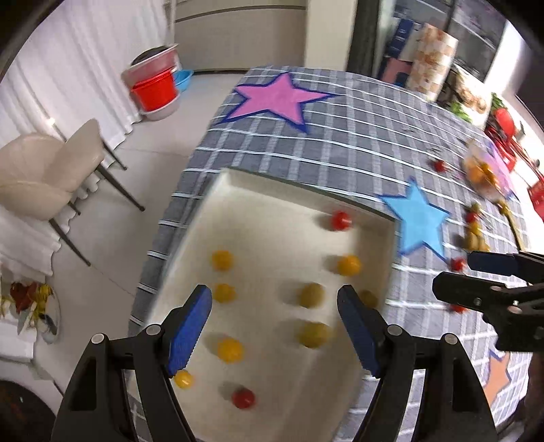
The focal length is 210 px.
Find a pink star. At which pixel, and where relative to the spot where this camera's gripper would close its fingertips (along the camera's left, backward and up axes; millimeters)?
(272,99), offset (2, -212, 286)

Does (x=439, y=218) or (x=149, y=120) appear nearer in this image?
(x=439, y=218)

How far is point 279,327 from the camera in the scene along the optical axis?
0.189m

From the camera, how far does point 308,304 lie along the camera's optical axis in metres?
0.183

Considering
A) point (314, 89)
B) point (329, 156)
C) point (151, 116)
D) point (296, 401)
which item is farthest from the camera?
point (151, 116)

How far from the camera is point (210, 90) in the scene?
51.79 inches

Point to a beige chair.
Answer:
(51,177)

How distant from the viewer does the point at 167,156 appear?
103.1 cm

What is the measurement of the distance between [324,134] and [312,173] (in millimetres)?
86

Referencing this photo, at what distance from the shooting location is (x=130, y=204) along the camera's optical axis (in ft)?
2.994

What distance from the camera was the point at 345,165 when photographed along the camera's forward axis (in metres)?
0.271

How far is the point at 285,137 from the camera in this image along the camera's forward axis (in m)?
0.295

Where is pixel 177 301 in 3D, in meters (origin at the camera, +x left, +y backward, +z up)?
(0.103, -0.200, -0.075)

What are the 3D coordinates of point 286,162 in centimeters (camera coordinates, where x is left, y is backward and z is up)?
(-1.7, -27.4, 9.4)

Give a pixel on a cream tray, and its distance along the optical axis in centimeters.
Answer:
[272, 190], 24.2 centimeters

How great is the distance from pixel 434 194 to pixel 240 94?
1.317 ft

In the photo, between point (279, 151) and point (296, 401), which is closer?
point (296, 401)

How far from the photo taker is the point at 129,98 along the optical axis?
39.40 inches

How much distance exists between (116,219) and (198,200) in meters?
0.970

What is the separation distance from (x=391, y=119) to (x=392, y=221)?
0.867 feet
